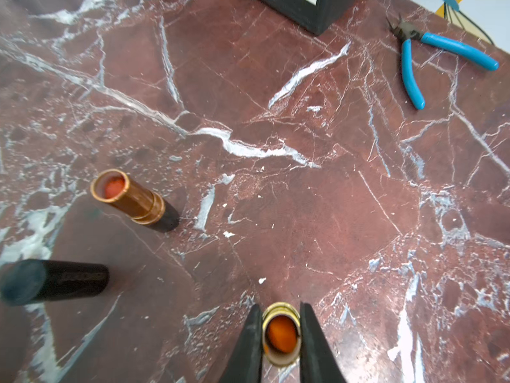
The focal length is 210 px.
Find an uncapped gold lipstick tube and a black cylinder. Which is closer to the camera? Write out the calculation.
Uncapped gold lipstick tube: pixel (281, 334), depth ≈ 8.2 cm
Black cylinder: pixel (54, 281), depth ≈ 11.0 cm
Comparison: 8.2 < 11.0
Closer to the camera: uncapped gold lipstick tube
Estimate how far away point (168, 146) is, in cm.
18.4
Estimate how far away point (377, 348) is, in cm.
14.7
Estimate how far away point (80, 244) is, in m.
0.153
